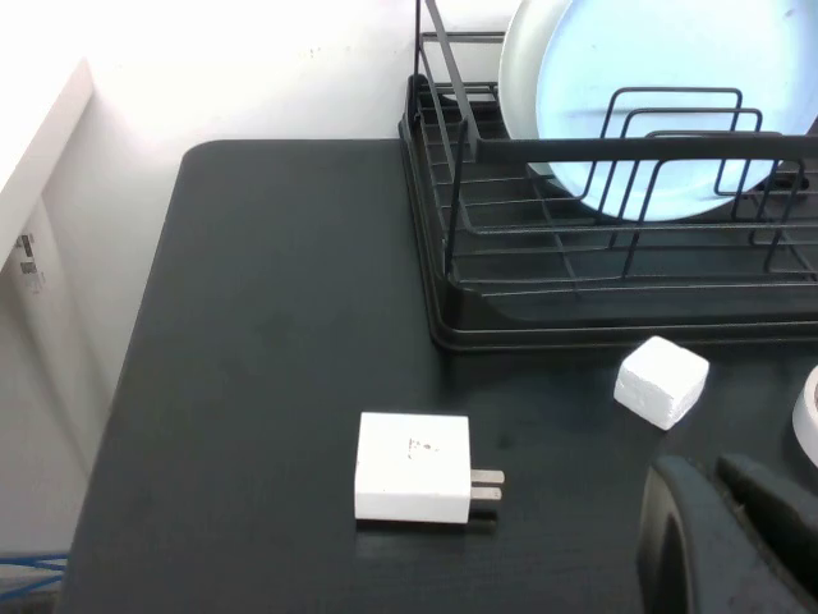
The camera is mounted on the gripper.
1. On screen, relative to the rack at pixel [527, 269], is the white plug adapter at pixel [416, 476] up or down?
Down.
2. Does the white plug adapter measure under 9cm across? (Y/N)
Y.
